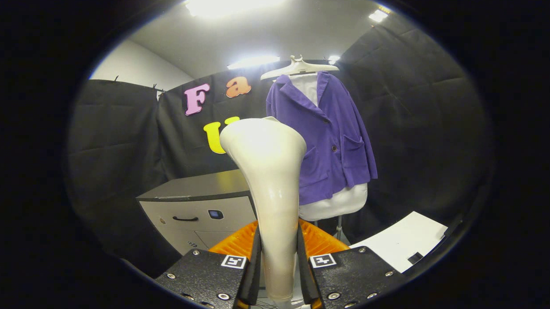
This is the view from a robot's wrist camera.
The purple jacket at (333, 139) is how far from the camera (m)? Depth: 0.498m.
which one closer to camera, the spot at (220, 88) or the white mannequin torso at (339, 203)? The white mannequin torso at (339, 203), by the look of it.
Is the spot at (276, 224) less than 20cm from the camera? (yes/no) yes
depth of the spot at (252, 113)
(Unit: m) Its depth is about 1.026m.
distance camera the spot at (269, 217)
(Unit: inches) The depth is 4.3in.
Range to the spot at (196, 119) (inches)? Maybe 40.6in.
